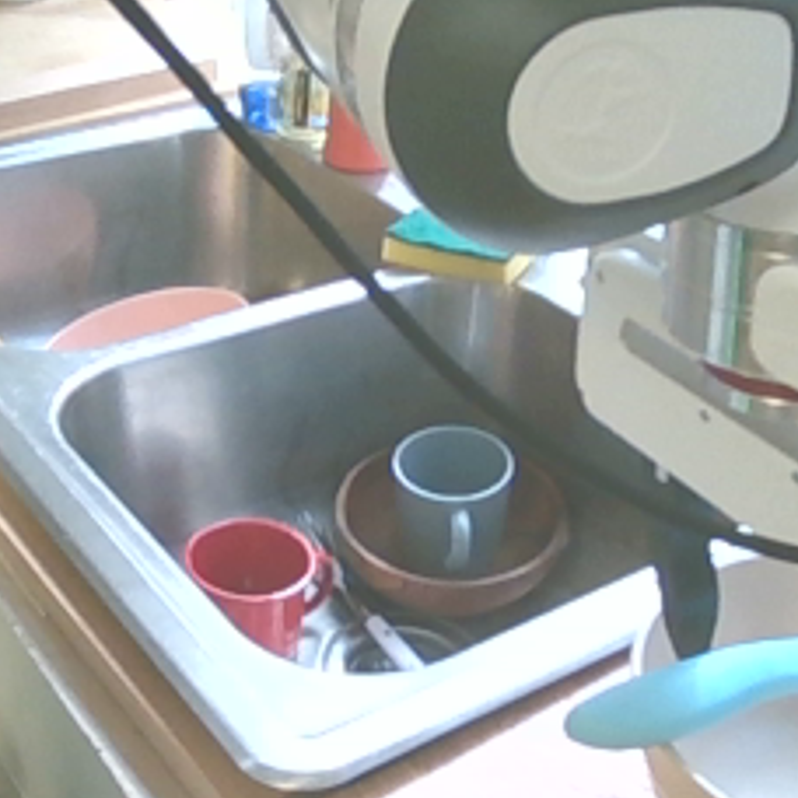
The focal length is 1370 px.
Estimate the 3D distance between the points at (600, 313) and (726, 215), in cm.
12.2
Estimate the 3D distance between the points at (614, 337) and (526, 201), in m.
0.184
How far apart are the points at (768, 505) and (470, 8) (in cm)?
21.4
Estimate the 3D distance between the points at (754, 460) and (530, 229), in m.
0.154
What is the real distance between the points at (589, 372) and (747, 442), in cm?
9.0
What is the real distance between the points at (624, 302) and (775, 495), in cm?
9.1
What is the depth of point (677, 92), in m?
0.318
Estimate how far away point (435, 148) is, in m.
0.327
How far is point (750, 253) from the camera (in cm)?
38.2
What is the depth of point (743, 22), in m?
0.312
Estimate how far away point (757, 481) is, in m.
0.454
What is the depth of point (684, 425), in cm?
48.2
